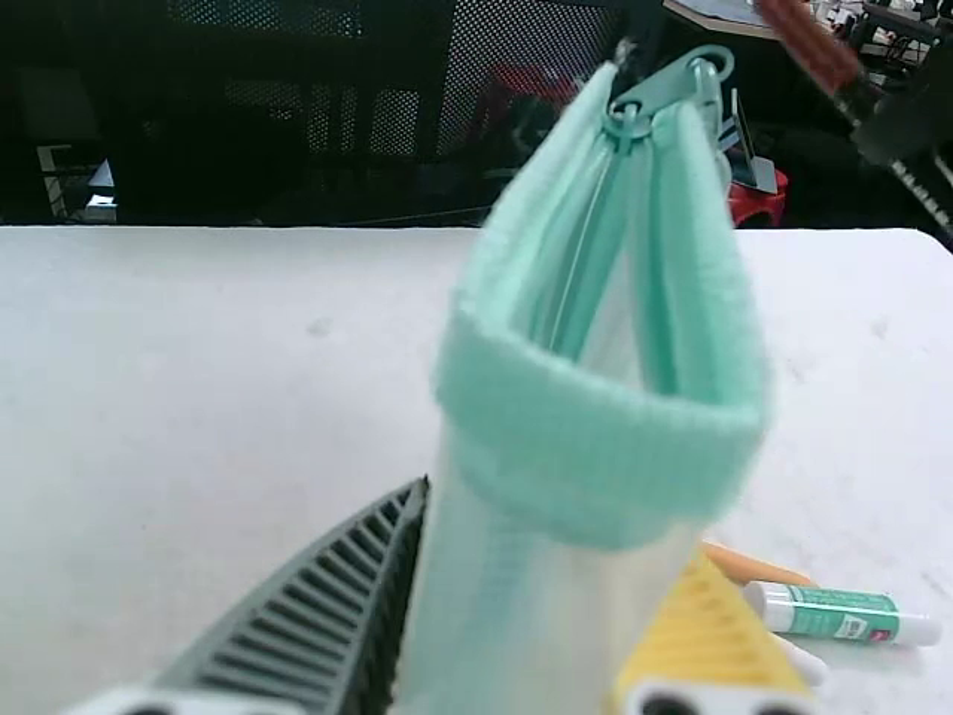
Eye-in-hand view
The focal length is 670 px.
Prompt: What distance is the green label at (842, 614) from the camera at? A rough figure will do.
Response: I'd say 29 cm.

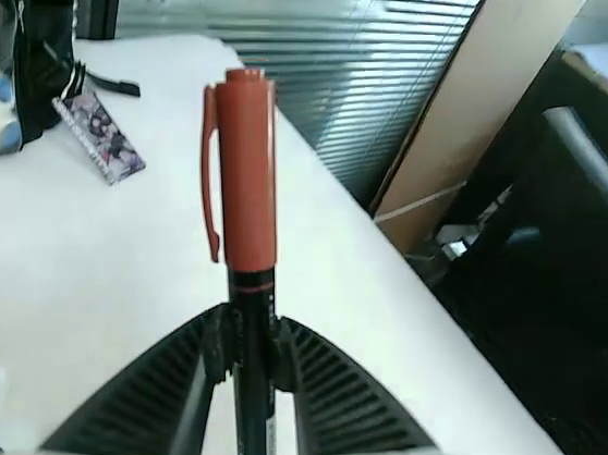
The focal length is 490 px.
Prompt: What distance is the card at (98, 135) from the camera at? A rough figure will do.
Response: I'd say 53 cm.

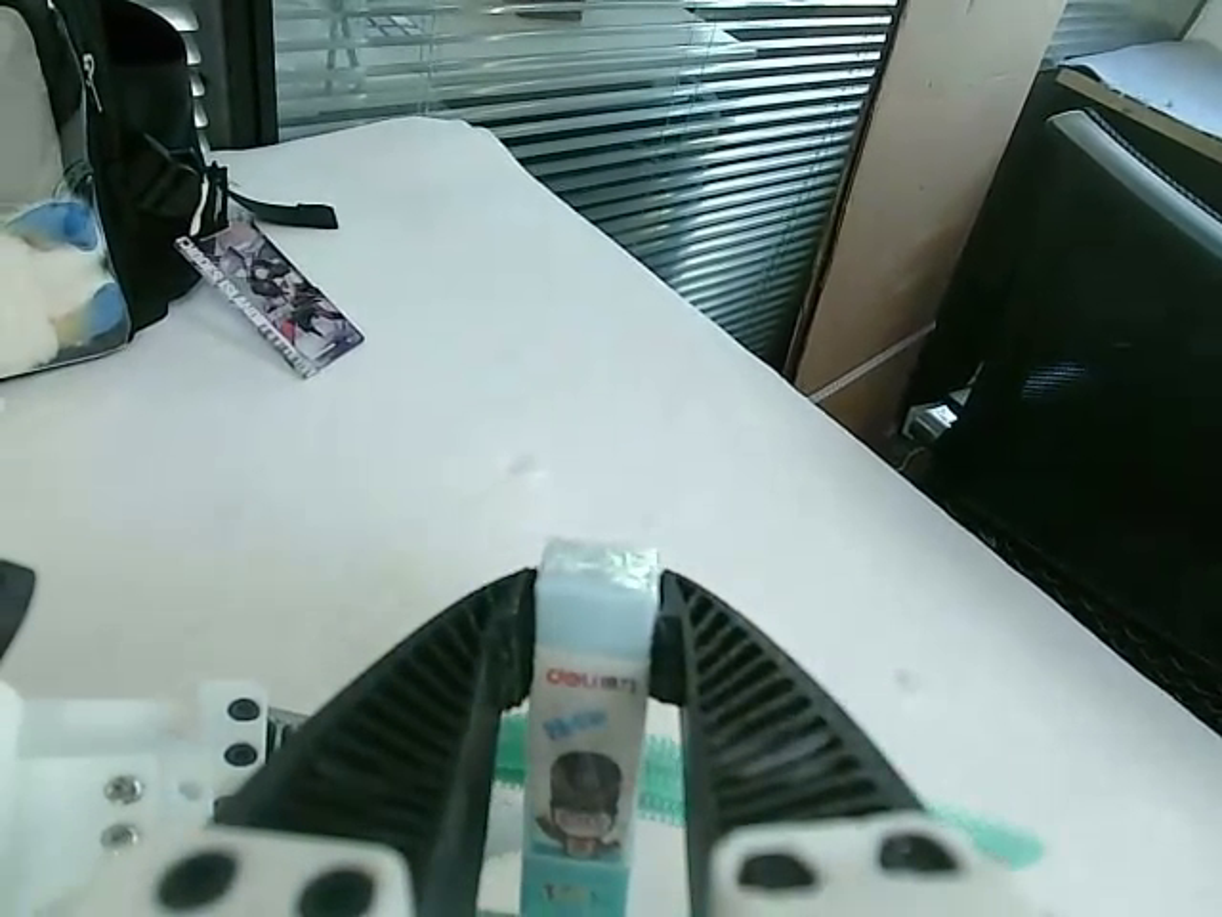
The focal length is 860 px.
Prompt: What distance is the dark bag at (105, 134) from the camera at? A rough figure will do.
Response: I'd say 42 cm.

